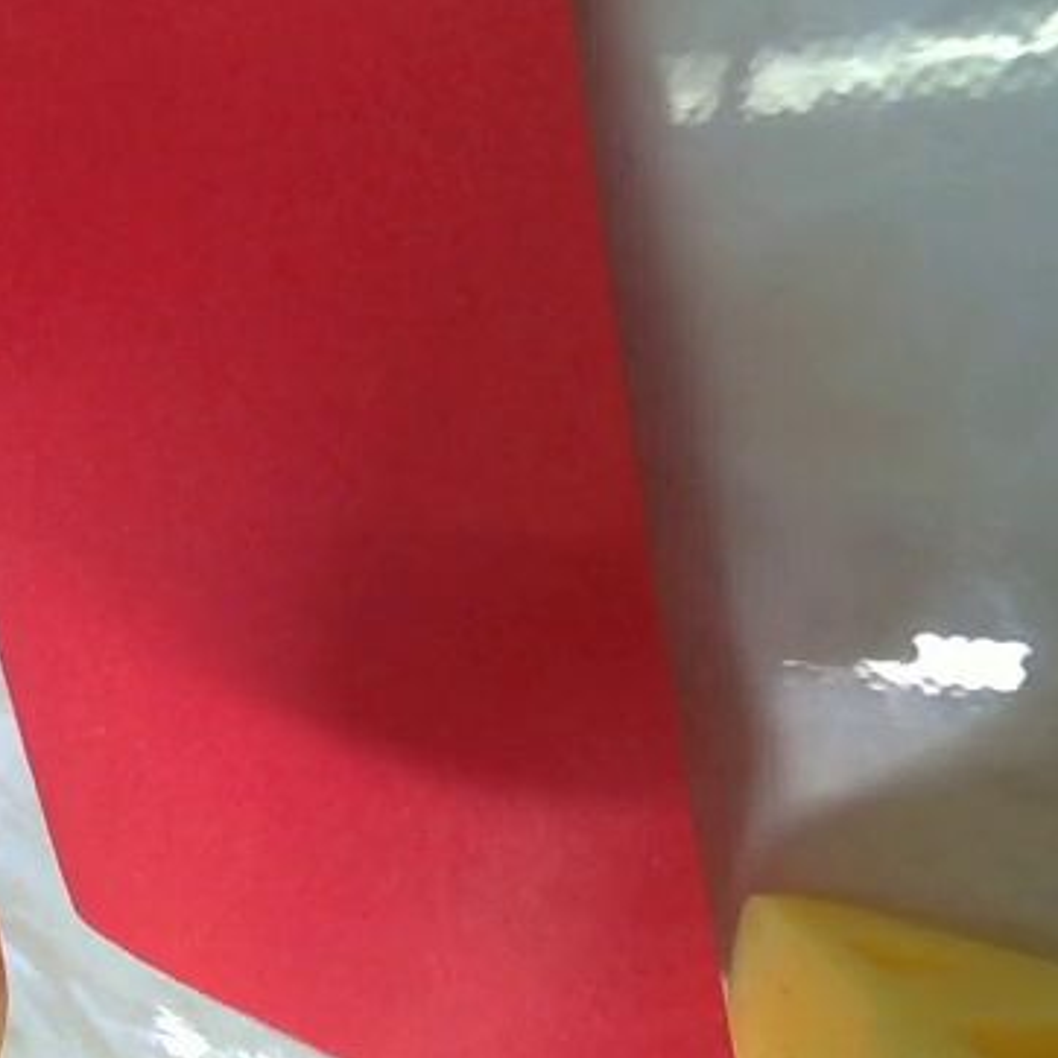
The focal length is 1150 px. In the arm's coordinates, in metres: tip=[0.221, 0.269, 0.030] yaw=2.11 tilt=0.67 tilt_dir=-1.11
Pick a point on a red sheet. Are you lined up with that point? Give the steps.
Red sheet: at (217, 80)
Spot straight below the gripper: (497, 829)
Gap right in the picture ≈ -0.032 m
Gap up in the picture ≈ 0.066 m
Picture right, in the arm's axes = (cos(yaw), sin(yaw)) = (cos(2.11), sin(2.11)) = (-0.513, 0.858)
Picture up, in the arm's axes = (-sin(yaw), cos(yaw)) = (-0.858, -0.513)
Move = gap right * picture right + gap up * picture up = -0.032 * (-0.513, 0.858) + 0.066 * (-0.858, -0.513) = (-0.040, -0.061) m
Target = tip + move = (0.221, 0.269) + (-0.040, -0.061) = (0.181, 0.208) m
Length of the move = sqrt((-0.040)^2 + (-0.061)^2) = 0.073 m
Lined up (within 0.02 m)? 0.073 >= 0.02, so no
